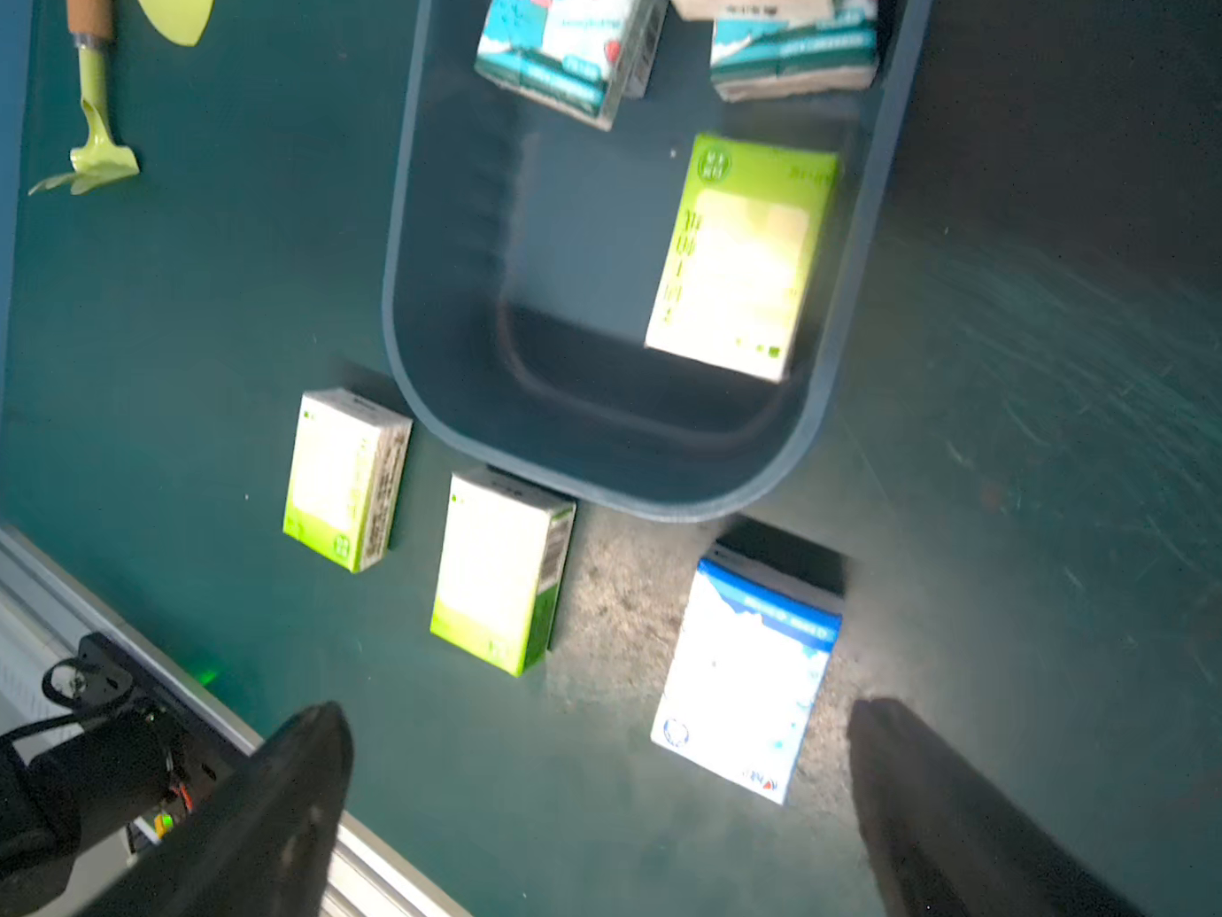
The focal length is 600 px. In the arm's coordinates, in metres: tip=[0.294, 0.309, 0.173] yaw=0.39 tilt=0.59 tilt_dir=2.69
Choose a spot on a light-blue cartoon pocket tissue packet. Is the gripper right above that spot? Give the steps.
Light-blue cartoon pocket tissue packet: at (568, 40)
Spot straight below the gripper: (749, 531)
Gap right in the image ≈ -0.055 m
Gap up in the image ≈ 0.166 m
Image right, in the arm's axes = (cos(yaw), sin(yaw)) = (cos(0.39), sin(0.39)) = (0.925, 0.380)
Image up, in the arm's axes = (-sin(yaw), cos(yaw)) = (-0.380, 0.925)
Move = gap right * image right + gap up * image up = -0.055 * (0.925, 0.380) + 0.166 * (-0.380, 0.925) = (-0.114, 0.133) m
New position = tip + move = (0.294, 0.309) + (-0.114, 0.133) = (0.180, 0.442) m
Distance to move = sqrt((-0.114)^2 + 0.133^2) = 0.175 m
Lined up (within 0.02 m)? 0.175 >= 0.02, so no
